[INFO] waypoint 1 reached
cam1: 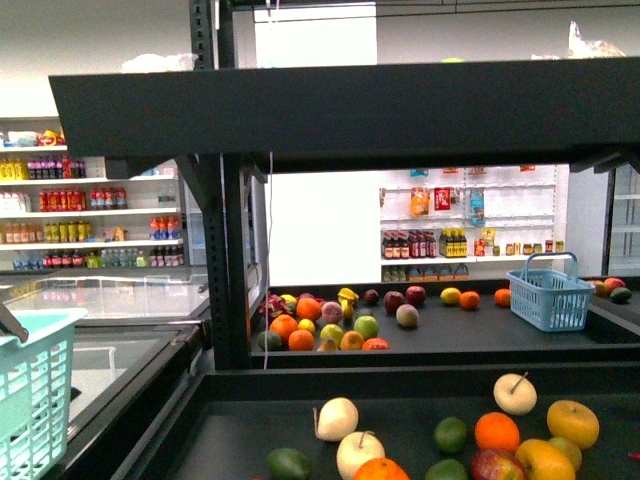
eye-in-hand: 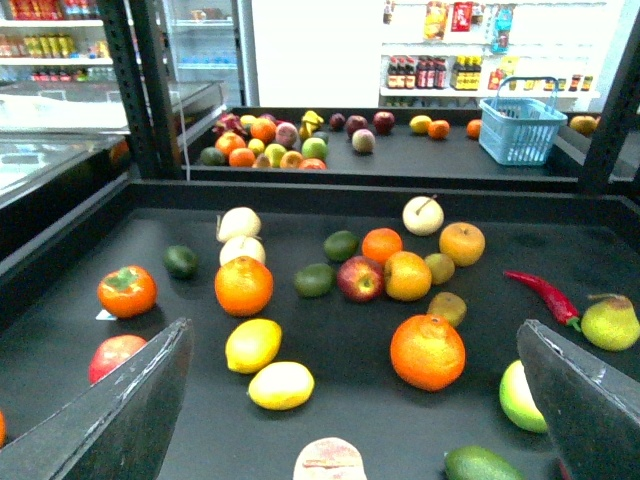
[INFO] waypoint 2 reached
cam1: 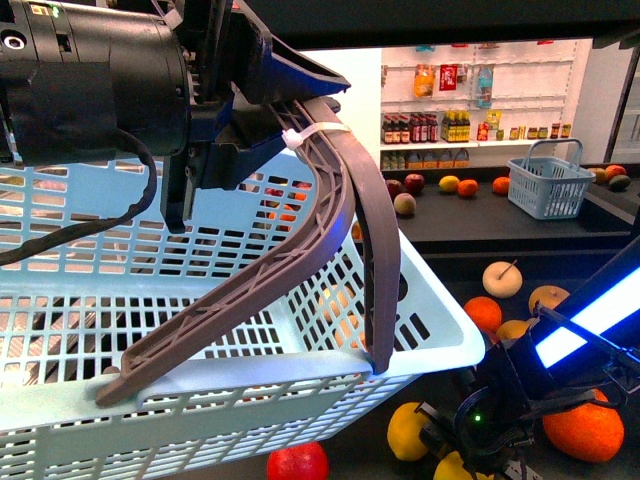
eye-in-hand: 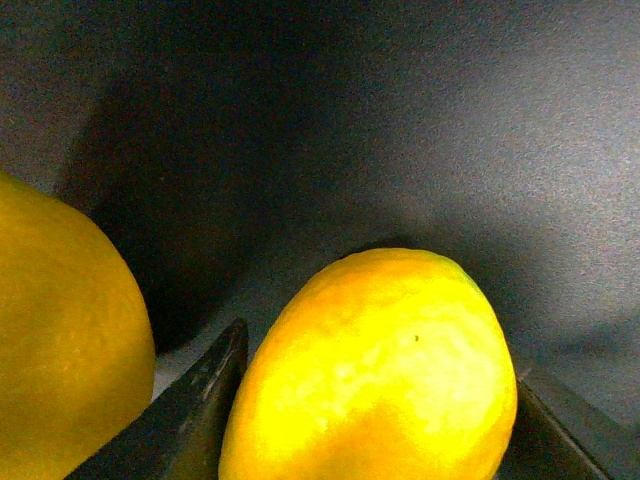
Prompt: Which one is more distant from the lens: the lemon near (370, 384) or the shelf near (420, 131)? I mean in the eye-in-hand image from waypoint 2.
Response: shelf

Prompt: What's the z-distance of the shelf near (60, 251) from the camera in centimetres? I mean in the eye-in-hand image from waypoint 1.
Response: 79.5

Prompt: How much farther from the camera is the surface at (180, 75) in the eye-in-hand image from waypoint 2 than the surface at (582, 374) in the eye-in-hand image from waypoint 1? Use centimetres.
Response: 2.6

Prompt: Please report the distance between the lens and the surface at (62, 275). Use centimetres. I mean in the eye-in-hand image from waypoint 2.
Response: 7.9

